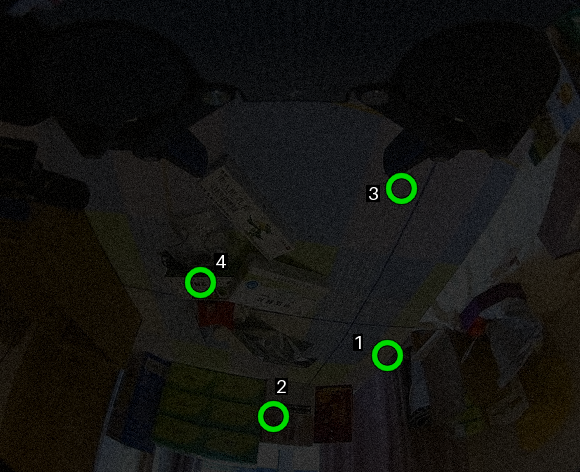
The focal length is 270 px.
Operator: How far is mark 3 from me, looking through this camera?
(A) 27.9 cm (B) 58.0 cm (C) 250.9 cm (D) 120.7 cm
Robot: (A) 27.9 cm
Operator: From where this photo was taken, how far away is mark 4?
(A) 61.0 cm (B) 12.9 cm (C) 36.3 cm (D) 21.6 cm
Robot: (C) 36.3 cm
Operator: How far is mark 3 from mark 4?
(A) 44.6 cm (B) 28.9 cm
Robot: (B) 28.9 cm
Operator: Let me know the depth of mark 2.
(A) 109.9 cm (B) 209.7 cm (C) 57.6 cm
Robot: (C) 57.6 cm
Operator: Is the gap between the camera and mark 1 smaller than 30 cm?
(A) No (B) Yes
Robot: (A) No
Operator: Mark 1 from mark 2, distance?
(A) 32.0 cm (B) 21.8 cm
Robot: (A) 32.0 cm
